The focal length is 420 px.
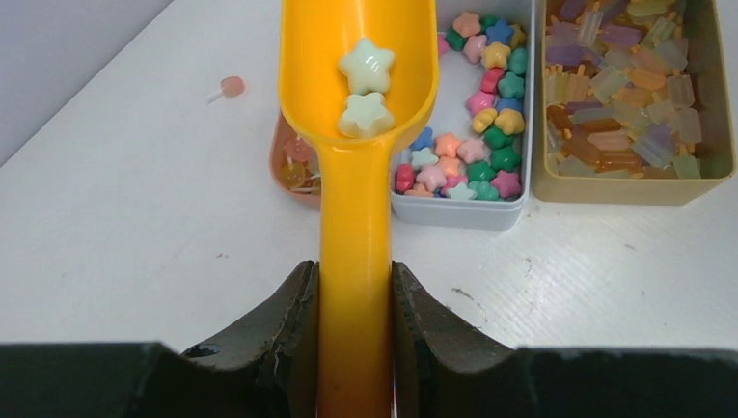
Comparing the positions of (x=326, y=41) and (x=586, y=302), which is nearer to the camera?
(x=326, y=41)

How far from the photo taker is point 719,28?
298 mm

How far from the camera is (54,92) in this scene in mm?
472

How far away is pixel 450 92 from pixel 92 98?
407mm

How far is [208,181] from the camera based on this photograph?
1.340 feet

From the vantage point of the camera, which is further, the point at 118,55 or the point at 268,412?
the point at 118,55

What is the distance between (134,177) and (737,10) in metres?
0.57

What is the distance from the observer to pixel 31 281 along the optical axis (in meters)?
0.42

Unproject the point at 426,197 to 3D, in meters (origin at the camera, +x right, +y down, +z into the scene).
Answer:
(0.041, -0.008, 0.302)

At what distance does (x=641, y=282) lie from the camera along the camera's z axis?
0.993 feet

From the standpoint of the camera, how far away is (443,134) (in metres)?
0.37

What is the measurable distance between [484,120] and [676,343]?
21.1 centimetres

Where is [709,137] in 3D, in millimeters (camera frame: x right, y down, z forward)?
(241, -50, 298)

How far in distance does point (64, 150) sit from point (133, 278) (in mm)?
192

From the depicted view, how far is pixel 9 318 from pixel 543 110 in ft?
1.75

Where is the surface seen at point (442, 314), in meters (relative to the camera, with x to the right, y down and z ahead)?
(0.017, 0.024, 0.095)

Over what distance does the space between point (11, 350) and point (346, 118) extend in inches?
5.02

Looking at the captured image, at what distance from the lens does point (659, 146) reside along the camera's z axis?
313 mm

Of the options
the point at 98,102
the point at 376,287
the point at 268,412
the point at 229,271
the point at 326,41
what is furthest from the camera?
the point at 98,102

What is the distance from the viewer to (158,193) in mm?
417

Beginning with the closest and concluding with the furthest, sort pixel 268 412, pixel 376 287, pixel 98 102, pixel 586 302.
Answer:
pixel 268 412
pixel 376 287
pixel 586 302
pixel 98 102

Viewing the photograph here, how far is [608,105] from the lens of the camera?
33.2 centimetres
